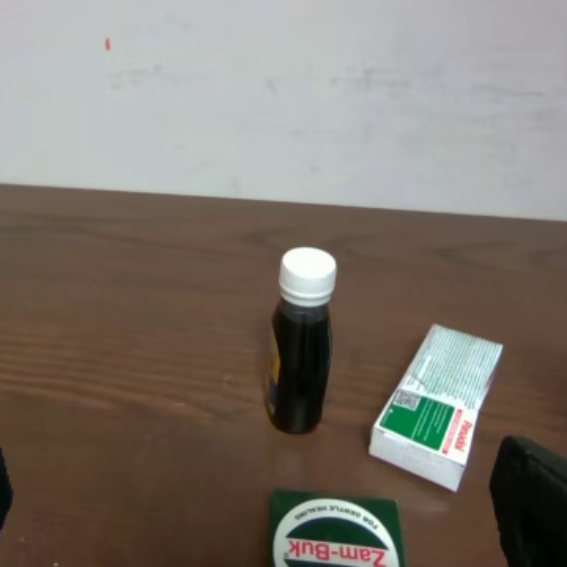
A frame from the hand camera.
Q1. open gripper how much for the white cap at (306, 265)? A rough figure will do.
A1. About 3 cm.

Q2. Any idea how far the green Zam-Buk box at (331, 529) is from the white cap at (306, 265)? A rough figure will do.
A2. About 13 cm.

Q3. Camera-to-white cap at (306, 265) range? A rough figure will do.
A3. About 27 cm.

